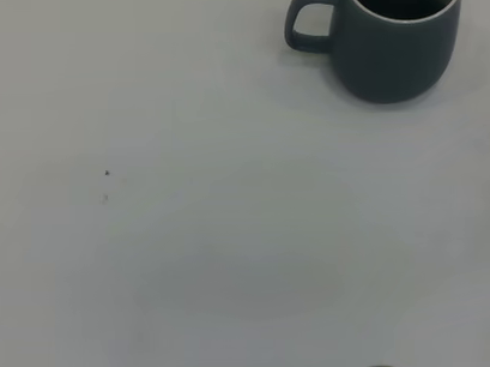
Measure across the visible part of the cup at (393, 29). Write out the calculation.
Physical size ≈ 13.4 cm
Opposite edges: (285, 29), (457, 29)
Size in pixels = 457 − 285 = 172 px
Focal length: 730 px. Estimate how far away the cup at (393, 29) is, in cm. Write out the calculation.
Distance from the camera = focal length × physical size ÷ size in pixels = 730 × 13.4 ÷ 172 = 56.9 cm
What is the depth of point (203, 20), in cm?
63.0
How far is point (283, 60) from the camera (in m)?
0.608
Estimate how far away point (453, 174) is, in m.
0.554
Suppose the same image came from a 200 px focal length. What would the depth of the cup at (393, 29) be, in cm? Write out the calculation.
Distance from the camera = focal length × physical size ÷ size in pixels = 200 × 13.4 ÷ 172 = 15.6 cm
